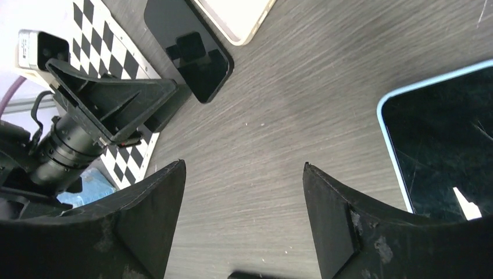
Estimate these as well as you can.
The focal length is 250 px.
Would the black phone at (200, 58) remain out ahead of the end effector after it moves 7 centimetres forward? True or false?
=> True.
Tell me if the black phone at (200, 58) is further right than the fingers. True or false?
=> False.
